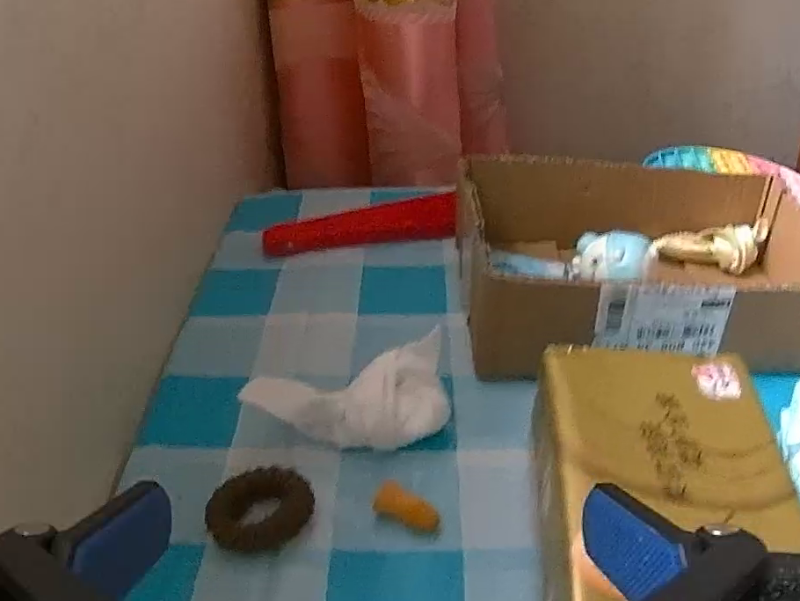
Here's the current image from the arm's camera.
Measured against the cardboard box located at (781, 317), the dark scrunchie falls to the left in the image.
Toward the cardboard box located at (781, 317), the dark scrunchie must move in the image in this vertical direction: up.
